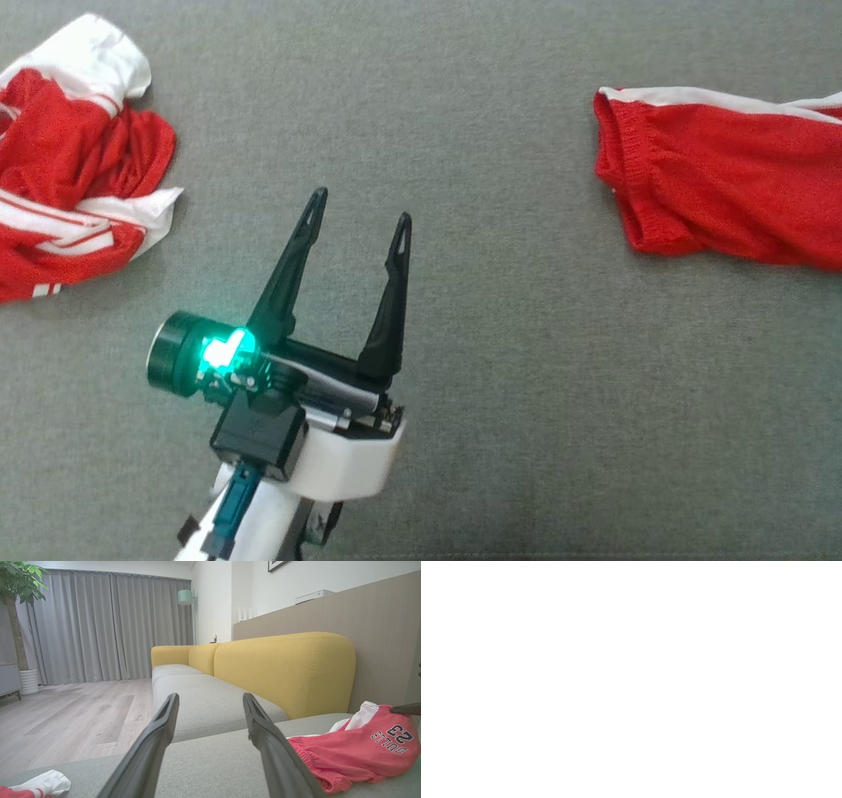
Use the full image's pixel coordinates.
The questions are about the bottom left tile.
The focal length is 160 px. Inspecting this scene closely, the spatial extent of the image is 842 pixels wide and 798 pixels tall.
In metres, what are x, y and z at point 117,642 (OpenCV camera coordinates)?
(-1.881, -0.906, 3.203)

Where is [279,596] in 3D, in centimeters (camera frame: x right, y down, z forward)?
(65.5, -85.8, 149.6)

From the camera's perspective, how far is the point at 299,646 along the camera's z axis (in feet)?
2.339

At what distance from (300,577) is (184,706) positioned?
1.423 m

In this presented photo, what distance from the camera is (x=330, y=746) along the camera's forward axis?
296 millimetres

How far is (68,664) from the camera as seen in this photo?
2.967m

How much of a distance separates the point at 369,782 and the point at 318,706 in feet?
1.596

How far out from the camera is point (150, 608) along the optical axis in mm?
3304

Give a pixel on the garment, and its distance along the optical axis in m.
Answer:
[355, 752], 0.276 m

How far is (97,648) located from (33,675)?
42.75 inches

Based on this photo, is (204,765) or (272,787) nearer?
(272,787)

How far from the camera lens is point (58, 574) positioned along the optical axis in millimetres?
2642

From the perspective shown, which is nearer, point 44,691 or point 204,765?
point 204,765

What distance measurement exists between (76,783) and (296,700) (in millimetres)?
780

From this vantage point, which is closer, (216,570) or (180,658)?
(216,570)

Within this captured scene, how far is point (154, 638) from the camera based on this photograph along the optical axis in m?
3.443

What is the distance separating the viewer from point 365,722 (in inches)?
13.24

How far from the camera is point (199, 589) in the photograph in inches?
114.37
